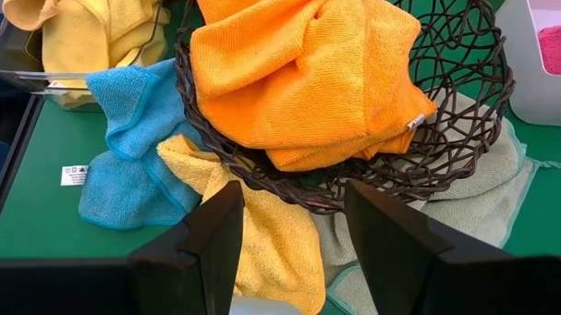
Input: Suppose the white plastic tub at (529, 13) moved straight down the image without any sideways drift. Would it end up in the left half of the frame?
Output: No
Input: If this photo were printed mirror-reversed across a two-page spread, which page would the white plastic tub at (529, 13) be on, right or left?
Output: Left
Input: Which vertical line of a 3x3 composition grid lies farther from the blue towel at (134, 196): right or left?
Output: Right
